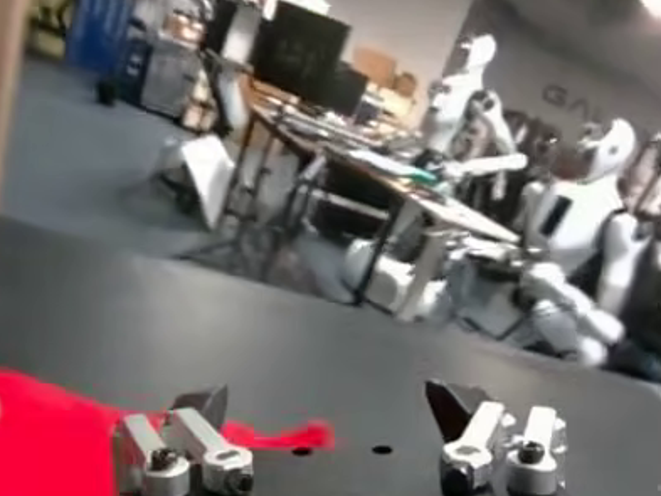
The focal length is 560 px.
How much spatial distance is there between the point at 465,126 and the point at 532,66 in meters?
4.385

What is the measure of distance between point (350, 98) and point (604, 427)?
145.69 inches

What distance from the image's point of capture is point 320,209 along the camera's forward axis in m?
4.140

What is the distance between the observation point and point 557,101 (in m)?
6.654

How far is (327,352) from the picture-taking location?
53.7 cm

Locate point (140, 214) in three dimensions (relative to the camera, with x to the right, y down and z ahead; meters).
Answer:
(-1.051, -0.184, 3.018)

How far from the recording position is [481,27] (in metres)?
6.744

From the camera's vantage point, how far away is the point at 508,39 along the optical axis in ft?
21.998

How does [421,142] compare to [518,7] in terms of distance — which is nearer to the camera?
[421,142]

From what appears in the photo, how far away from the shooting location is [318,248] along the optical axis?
3.706 metres

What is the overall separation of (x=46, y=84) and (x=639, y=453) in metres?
5.804

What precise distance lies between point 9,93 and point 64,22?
6.858 m

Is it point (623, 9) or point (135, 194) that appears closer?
point (135, 194)

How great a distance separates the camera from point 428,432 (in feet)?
1.552

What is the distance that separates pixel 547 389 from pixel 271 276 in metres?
2.283

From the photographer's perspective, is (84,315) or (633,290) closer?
(84,315)

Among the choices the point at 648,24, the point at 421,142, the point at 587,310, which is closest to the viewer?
the point at 587,310

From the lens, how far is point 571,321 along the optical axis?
1.884 metres

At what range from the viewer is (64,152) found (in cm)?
353.7

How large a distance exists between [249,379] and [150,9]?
24.370 feet

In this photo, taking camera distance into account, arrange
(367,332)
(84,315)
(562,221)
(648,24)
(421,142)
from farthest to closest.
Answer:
1. (648,24)
2. (421,142)
3. (562,221)
4. (367,332)
5. (84,315)

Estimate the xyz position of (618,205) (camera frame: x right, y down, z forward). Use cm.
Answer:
(94.7, -13.7, 186.1)

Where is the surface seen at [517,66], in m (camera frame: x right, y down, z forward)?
(2.218, -2.157, 6.732)
